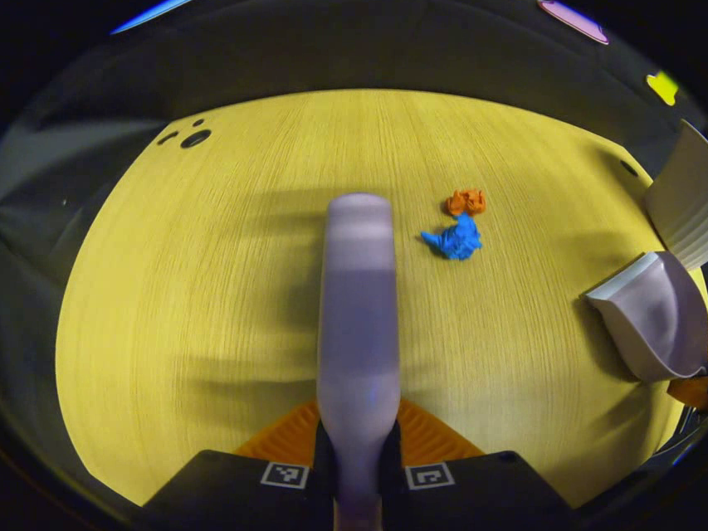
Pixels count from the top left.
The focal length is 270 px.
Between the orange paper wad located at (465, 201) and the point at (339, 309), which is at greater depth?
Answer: The orange paper wad located at (465, 201) is more distant.
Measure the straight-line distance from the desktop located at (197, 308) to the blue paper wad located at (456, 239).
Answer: It's about 213 mm.
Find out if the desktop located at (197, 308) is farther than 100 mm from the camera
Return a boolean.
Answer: True
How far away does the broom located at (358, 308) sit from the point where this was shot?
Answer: 115 mm from the camera.
